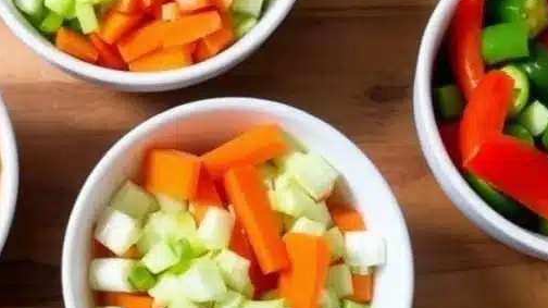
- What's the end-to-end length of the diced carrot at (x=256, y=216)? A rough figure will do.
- around 5 centimetres
